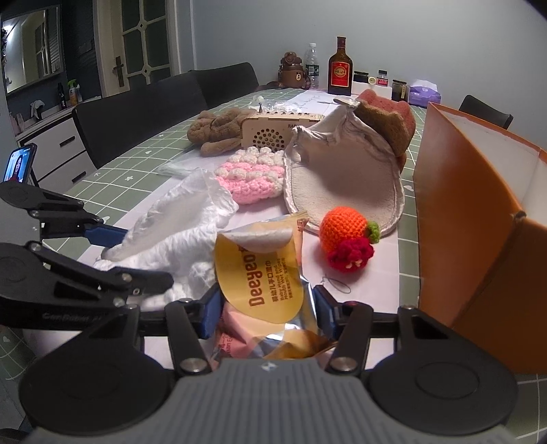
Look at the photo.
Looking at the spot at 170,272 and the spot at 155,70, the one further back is the spot at 155,70.
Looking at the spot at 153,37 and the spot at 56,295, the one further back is the spot at 153,37.
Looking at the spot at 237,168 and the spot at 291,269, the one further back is the spot at 237,168.
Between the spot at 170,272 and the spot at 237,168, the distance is 16.3 centimeters.
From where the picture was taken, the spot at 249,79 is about 94.3 centimeters away.
